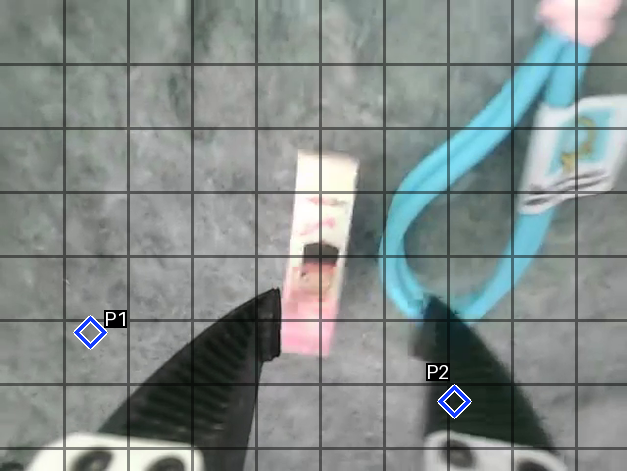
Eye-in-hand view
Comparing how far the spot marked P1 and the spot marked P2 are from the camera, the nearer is the spot marked P2.
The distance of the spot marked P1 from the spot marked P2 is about one hundred forty-three millimetres.
